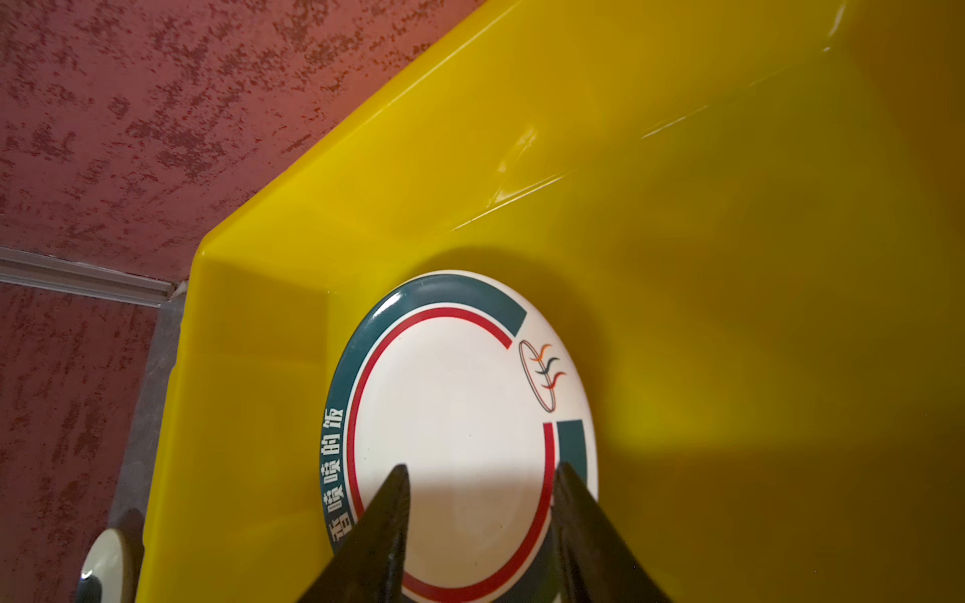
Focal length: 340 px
<question>Would you say the teal-rimmed plate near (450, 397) is left or right of the gripper?</question>
<answer>Left!</answer>
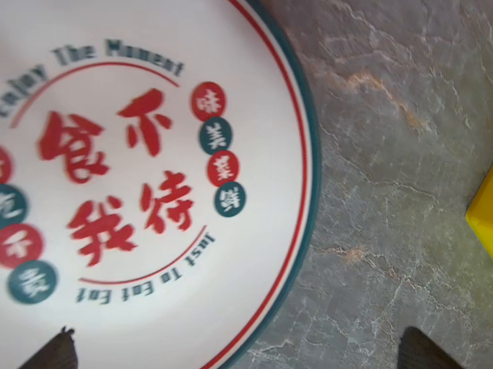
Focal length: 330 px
<question>Would you say the red-lettered plate near (47, 154) is left or right of the gripper?</question>
<answer>Left!</answer>
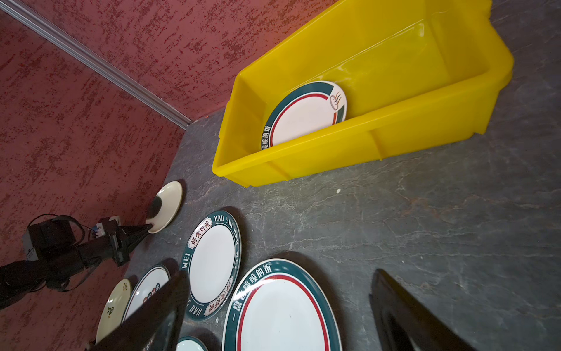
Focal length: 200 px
<question>Would you say the yellow plastic bin near (333, 158) is left or right of the gripper?</question>
<answer>Right!</answer>
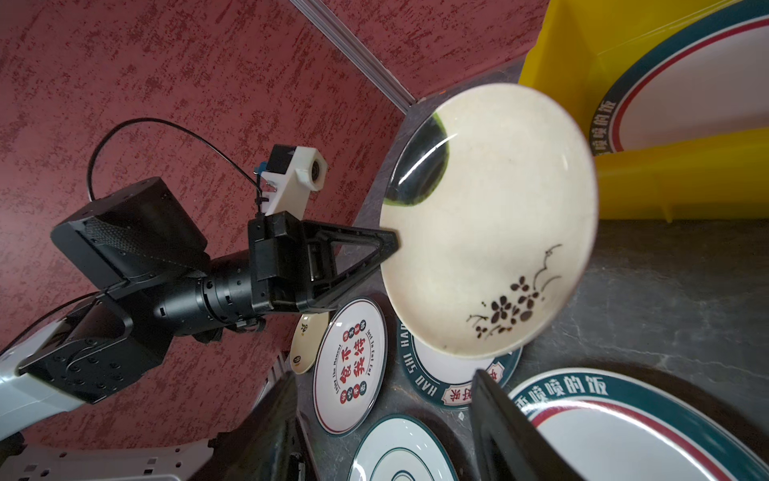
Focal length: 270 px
<question>Would you say the cream plate near (491, 217) is left or right of the gripper?</question>
<answer>Right!</answer>
